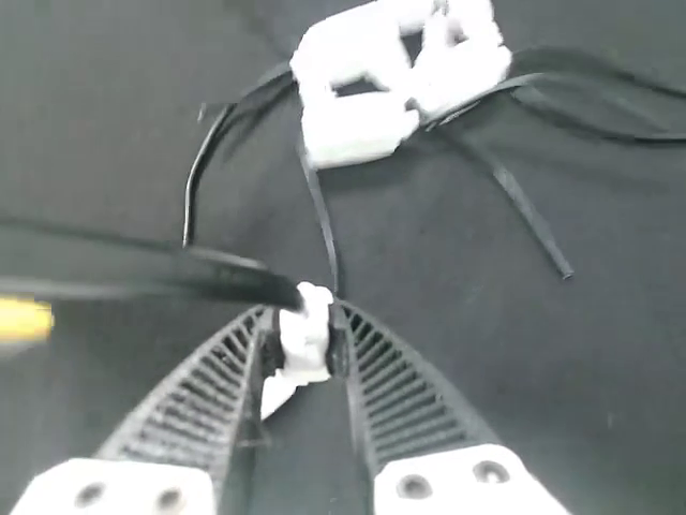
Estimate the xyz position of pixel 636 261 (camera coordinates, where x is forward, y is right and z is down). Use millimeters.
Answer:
(238, 146, 5)

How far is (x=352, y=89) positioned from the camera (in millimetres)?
291

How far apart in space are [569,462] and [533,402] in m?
0.027

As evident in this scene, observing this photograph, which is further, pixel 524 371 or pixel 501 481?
pixel 524 371

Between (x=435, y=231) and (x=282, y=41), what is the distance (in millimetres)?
160

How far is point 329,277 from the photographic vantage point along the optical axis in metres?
0.245

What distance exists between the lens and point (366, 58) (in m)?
0.276

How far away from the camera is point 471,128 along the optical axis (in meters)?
0.275

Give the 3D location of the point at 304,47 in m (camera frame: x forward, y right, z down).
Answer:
(0.271, -0.018, -0.112)

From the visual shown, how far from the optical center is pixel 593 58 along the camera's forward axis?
0.289 meters

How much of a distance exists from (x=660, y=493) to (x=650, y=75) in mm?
222

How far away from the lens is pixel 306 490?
0.208 m

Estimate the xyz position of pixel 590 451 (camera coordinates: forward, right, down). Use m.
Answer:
(0.207, 0.107, 0.085)

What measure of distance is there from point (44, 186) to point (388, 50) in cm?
20.9

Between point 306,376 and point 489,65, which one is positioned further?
point 489,65

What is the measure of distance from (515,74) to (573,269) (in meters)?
0.123

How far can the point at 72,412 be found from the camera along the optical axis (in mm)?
227

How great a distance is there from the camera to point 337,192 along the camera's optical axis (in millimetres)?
264

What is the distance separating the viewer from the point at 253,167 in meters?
0.274

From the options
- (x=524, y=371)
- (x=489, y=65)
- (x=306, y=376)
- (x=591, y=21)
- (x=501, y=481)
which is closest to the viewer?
(x=501, y=481)

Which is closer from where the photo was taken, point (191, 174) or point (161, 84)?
point (191, 174)

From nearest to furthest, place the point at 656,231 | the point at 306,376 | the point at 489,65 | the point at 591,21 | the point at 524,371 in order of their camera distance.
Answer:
the point at 306,376, the point at 524,371, the point at 656,231, the point at 489,65, the point at 591,21

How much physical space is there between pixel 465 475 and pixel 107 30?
352 mm
